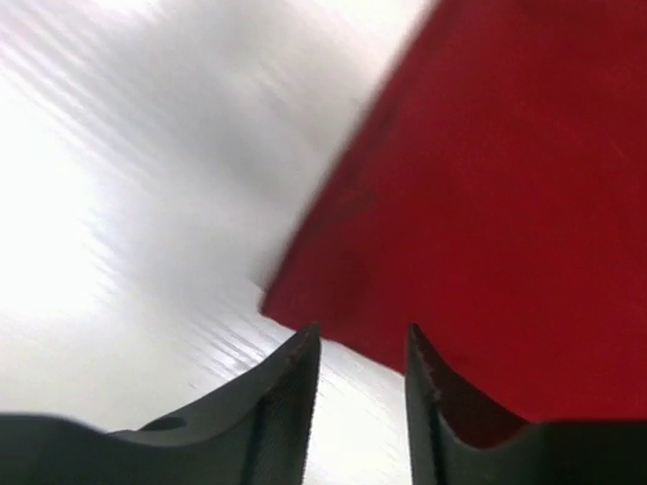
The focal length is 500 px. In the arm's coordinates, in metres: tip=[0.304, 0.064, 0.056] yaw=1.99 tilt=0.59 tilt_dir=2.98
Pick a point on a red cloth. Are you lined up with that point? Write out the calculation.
Red cloth: pixel (553, 195)
Going straight down, the gripper lands at: (322, 273)
Offset right in the picture ≈ 0.101 m
Offset up in the picture ≈ 0.024 m
Picture right, in the arm's axes = (cos(yaw), sin(yaw)) = (cos(1.99), sin(1.99)) = (-0.407, 0.913)
Picture up, in the arm's axes = (-sin(yaw), cos(yaw)) = (-0.913, -0.407)
Move = offset right × picture right + offset up × picture up = 0.101 × (-0.407, 0.913) + 0.024 × (-0.913, -0.407) = (-0.063, 0.082) m
Goal = tip + move = (0.304, 0.064) + (-0.063, 0.082) = (0.241, 0.146) m
Distance to move = √((-0.063)² + 0.082²) = 0.103 m
Lined up (within 0.02 m)? 0.103 ≥ 0.02, so no
